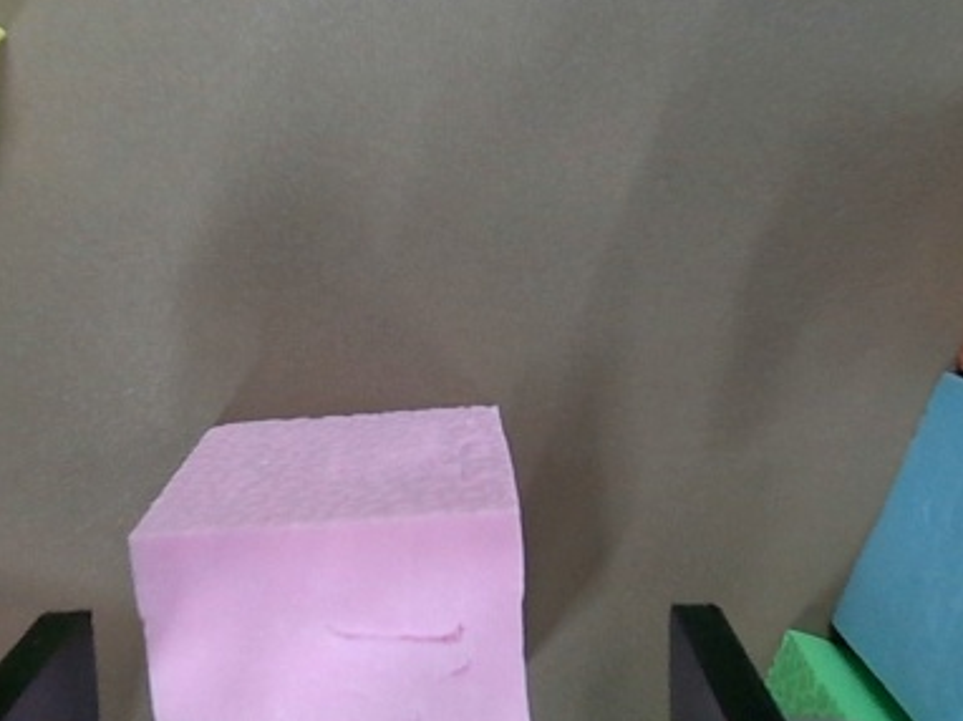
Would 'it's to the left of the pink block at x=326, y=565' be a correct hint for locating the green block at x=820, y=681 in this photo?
no
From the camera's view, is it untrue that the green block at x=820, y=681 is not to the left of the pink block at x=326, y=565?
no
